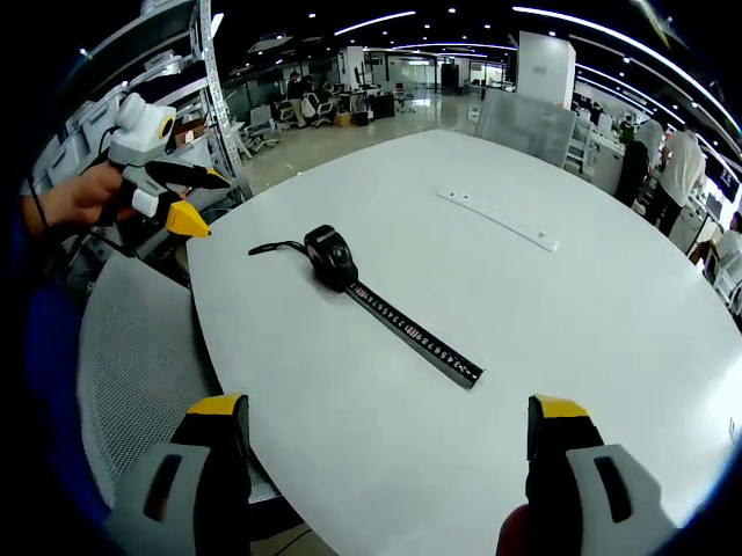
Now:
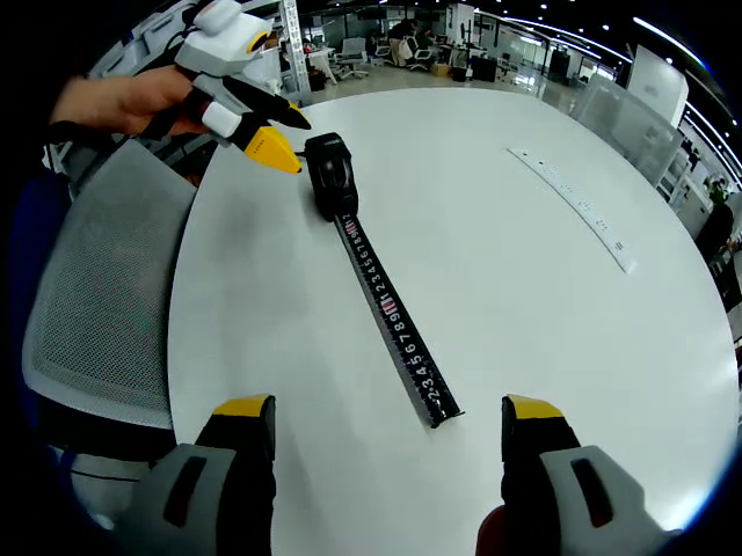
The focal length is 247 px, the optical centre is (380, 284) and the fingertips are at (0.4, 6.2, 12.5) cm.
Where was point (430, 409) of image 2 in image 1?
[465, 376]
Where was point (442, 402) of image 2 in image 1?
[470, 370]
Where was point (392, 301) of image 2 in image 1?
[413, 328]
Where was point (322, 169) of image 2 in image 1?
[333, 256]
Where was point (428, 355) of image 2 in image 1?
[450, 349]
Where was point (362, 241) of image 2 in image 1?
[374, 298]
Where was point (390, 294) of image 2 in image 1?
[410, 325]
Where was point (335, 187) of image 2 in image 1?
[343, 266]
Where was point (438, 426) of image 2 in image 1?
[474, 385]
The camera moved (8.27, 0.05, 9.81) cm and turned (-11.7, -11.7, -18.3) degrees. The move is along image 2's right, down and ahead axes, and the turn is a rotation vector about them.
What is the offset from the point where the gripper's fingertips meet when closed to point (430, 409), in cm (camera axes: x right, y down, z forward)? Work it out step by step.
In image 1: (465, 376)
Lens distortion: large, but it mostly cancels out here
Corrected for the turn = (465, 376) rotated by (11.7, 11.7, 18.3) degrees = (491, 358)
Disparity in x = 491 - 430 = 61 px
Pixels from centre = 491 - 380 = 111 px
Depth = (focal length * move right - pixels from centre * move ahead) / disparity = (247 * 8.27 - 111 * 9.81) / 61 = (2042.69 - 1088.91) / 61 = 953.78 / 61 = 15.6 cm
Right of the camera: about 3.5 cm
Down from the camera: about 8.9 cm
Offset = (right, down, depth) - fingertips = (3.5, 8.9, 15.6) - (0.4, 6.2, 12.5) = (3.1, 2.7, 3.1) cm
Would the fingertips close on that exact spot? no
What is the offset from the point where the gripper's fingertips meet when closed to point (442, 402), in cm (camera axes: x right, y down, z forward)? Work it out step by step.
In image 1: (470, 370)
Lens distortion: small
Corrected for the turn = (470, 370) rotated by (11.7, 11.7, 18.3) degrees = (498, 354)
Disparity in x = 498 - 442 = 56 px
Pixels from centre = 498 - 380 = 118 px
Depth = (focal length * move right - pixels from centre * move ahead) / disparity = (247 * 8.27 - 118 * 9.81) / 56 = (2042.69 - 1157.58) / 56 = 885.11 / 56 = 15.8 cm
Right of the camera: about 4.4 cm
Down from the camera: about 8.5 cm
Offset = (right, down, depth) - fingertips = (4.4, 8.5, 15.8) - (0.4, 6.2, 12.5) = (4.0, 2.3, 3.3) cm
Would the fingertips close on that exact spot? no
